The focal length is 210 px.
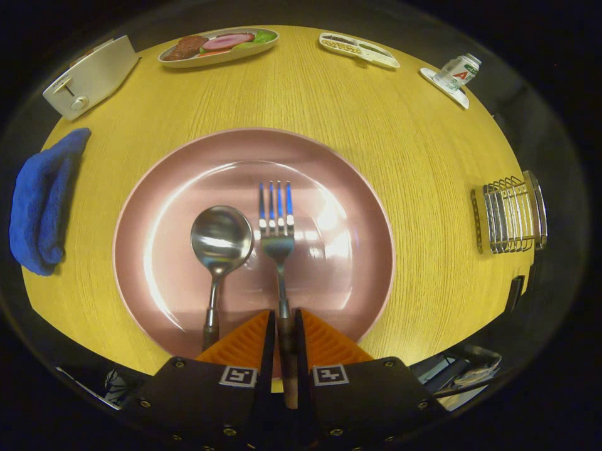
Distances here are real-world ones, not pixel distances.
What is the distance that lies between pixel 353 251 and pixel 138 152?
0.774 feet

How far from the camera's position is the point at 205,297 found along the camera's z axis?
0.133 metres

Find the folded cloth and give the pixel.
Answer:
(42,200)

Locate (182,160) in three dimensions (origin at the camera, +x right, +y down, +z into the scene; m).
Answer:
(-0.090, -0.059, 0.132)

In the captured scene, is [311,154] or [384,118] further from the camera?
[384,118]

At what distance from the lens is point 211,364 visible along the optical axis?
6.0 cm

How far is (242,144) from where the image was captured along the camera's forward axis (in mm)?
144

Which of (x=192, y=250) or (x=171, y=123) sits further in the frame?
(x=171, y=123)

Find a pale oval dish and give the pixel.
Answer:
(219,59)

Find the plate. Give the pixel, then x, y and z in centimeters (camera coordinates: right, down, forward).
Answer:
(345, 188), at (3.5, -3.3, 15.6)

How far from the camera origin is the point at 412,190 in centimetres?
19.0

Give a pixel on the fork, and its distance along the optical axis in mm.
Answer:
(278,238), 149 mm

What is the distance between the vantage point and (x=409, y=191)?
18.8 cm

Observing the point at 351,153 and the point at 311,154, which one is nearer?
the point at 311,154

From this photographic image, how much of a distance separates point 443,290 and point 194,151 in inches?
11.26

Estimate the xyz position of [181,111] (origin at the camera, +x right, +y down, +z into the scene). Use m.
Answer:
(-0.130, -0.150, 0.167)

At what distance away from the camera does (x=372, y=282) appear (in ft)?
0.482

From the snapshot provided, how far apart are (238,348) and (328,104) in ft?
0.873

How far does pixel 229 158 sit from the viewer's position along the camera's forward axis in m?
0.148

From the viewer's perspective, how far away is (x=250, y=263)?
0.476ft

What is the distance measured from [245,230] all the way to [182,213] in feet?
0.179

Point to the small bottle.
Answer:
(459, 72)

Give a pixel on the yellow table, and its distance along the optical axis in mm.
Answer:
[414,157], 200 mm
